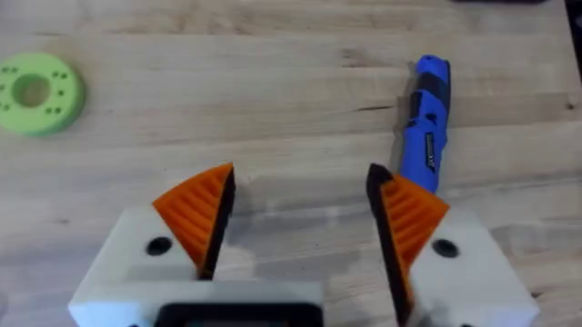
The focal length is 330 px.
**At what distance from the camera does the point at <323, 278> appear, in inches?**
The point at <323, 278> sits about 15.7 inches away.

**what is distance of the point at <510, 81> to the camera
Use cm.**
About 48.7 centimeters from the camera.

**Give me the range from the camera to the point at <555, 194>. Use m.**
Roughly 0.472 meters from the viewpoint.

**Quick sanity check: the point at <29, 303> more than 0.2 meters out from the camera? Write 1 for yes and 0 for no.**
1

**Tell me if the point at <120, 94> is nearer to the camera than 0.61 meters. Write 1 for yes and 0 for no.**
1

